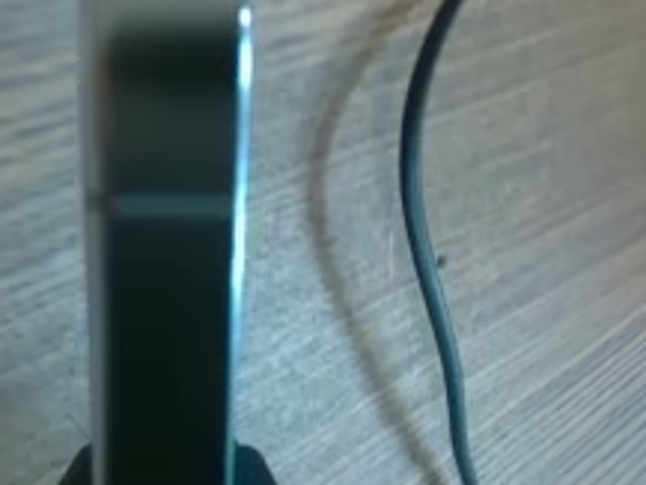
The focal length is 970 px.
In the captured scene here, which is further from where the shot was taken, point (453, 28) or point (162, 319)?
point (453, 28)

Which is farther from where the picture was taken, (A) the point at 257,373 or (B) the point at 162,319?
(A) the point at 257,373

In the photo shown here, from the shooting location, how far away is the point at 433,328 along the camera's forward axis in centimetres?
24.1

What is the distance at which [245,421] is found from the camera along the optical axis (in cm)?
19.8

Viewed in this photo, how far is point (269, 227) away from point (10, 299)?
56mm

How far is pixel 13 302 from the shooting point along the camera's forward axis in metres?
0.145

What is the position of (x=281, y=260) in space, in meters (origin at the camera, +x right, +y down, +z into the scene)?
(-0.009, 0.003, 0.191)

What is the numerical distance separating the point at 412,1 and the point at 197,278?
0.149 metres

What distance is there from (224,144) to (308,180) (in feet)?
0.440

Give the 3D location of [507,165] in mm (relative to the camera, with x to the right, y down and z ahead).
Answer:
(44, -19, 244)

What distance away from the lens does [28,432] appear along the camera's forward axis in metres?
0.156

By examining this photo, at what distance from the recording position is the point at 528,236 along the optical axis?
0.263 m

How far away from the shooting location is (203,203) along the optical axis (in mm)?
56

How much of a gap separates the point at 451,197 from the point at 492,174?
1.7cm

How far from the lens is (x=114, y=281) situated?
0.057 m

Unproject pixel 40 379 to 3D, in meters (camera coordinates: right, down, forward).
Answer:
(-0.046, 0.022, 0.154)

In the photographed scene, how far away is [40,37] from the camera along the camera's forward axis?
134 mm

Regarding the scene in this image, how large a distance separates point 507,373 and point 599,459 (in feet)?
0.296

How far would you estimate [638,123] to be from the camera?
292 millimetres

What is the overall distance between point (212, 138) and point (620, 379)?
307 millimetres
